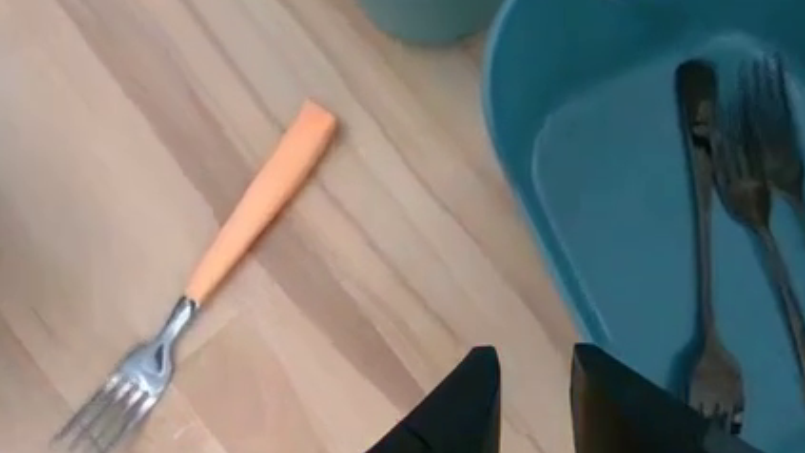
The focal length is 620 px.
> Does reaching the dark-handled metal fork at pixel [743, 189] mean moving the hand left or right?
I'm going with right.
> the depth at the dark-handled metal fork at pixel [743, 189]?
Approximately 30.1 cm.
